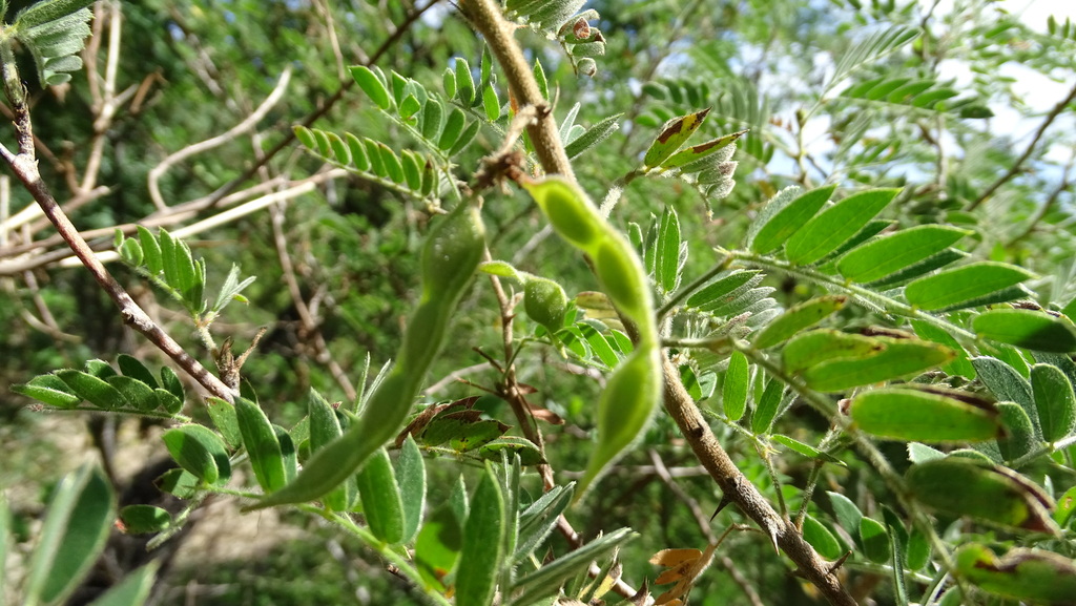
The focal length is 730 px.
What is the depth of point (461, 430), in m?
0.141
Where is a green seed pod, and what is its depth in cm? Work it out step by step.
Pixel: (411, 362)
Edges: (314, 499), (480, 216)
Apparent span = √((480 − 314)² + (499 − 216)²) = 328 px
Real span ≈ 4.1 cm
Depth = focal length × real span ÷ apparent span = 730 × 4.1 ÷ 328 = 9.1 cm
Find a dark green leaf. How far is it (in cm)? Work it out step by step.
Pixel: (922, 417)
Edges: (851, 408), (999, 427)
Apparent span = √((999 − 851)² + (427 − 408)²) = 149 px
Real span ≈ 2.0 cm
Depth = focal length × real span ÷ apparent span = 730 × 2.0 ÷ 149 = 9.8 cm
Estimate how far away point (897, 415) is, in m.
0.098
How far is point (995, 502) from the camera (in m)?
0.092
